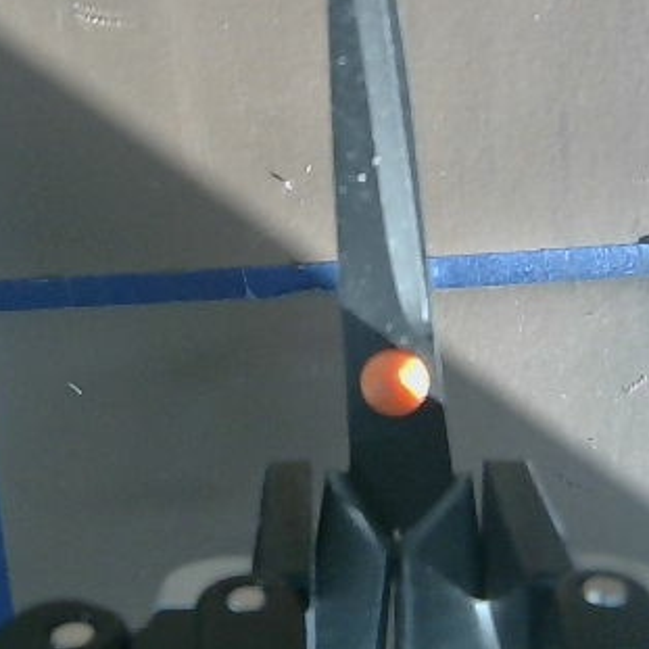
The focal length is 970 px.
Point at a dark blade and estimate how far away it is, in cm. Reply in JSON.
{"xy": [401, 453], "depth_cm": 14.4}
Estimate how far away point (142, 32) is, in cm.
27.3
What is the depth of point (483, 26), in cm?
26.9
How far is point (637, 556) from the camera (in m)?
0.291
